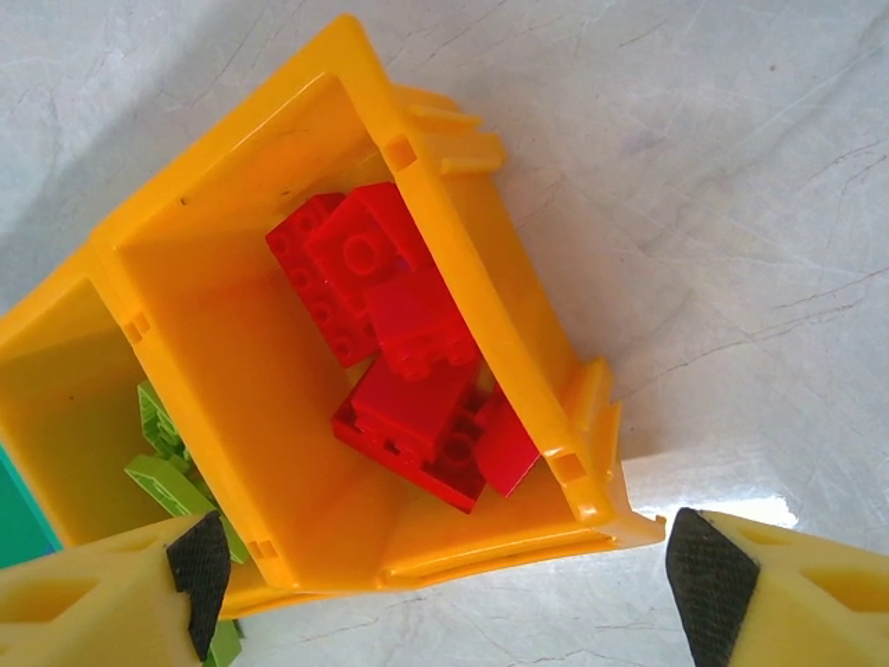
- How far is the lime green lego located at (161,480) from me, looking through this camera?
- About 0.230 m from the camera.
- Gripper needs to face the orange bin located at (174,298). What's the shift across and up/down?
- Slide 0.093 m to the left and 0.001 m up.
- Tell me whether the lime green lego located at (161,480) is left or right of the end effector.
- The lime green lego located at (161,480)? left.
- Project the fingertip-to-orange bin vector onto the approach axis: how long is it?
- The orange bin is 0.106 m ahead.
